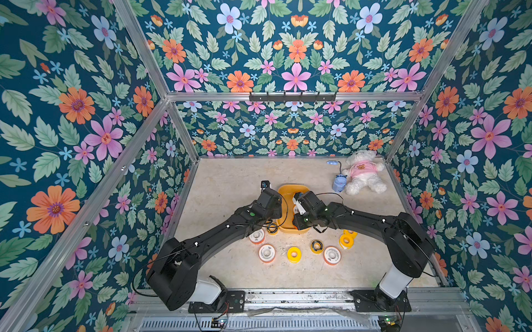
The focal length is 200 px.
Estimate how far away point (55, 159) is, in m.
0.51
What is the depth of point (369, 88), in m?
0.94
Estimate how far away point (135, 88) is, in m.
0.78
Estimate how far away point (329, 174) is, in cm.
114.6
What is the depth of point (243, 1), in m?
0.69
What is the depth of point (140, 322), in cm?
72.0
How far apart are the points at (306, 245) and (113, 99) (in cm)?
90.2
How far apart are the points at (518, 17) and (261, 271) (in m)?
1.16
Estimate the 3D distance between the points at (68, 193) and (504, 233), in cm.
126.6
